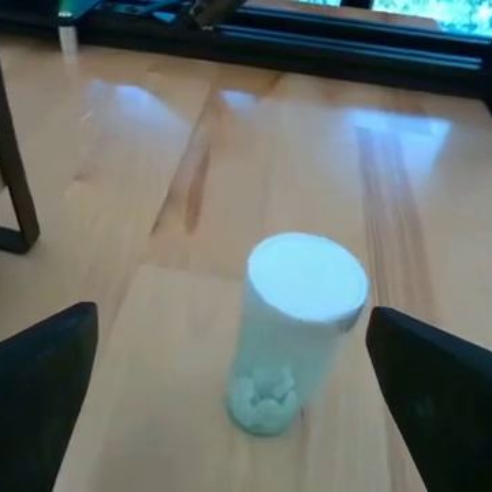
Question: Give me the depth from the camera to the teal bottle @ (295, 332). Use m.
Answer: 0.094 m

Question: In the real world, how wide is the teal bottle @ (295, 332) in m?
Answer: 0.023 m

